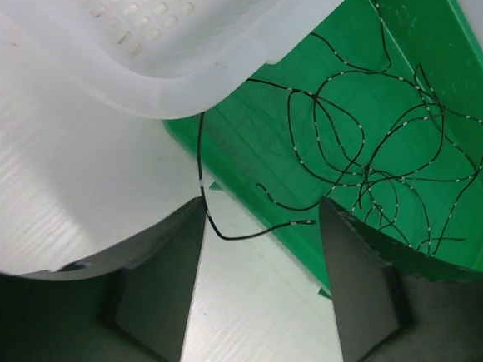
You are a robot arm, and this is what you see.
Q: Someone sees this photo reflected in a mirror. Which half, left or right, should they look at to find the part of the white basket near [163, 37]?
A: right
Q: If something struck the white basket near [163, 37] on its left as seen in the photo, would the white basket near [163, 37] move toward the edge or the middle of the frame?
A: the middle
